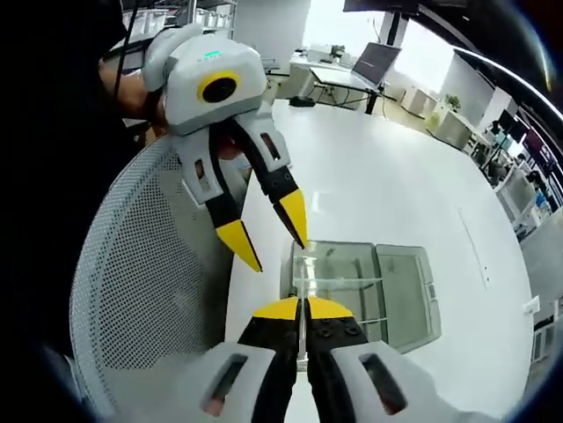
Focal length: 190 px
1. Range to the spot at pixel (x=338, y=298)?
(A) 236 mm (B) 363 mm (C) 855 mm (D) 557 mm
A
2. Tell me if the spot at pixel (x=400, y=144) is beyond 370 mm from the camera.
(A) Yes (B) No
A
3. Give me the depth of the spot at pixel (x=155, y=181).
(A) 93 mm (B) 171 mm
B
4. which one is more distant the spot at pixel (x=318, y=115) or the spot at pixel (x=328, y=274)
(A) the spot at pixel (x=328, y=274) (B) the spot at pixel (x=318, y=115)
B
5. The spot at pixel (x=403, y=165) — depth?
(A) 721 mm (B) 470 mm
B
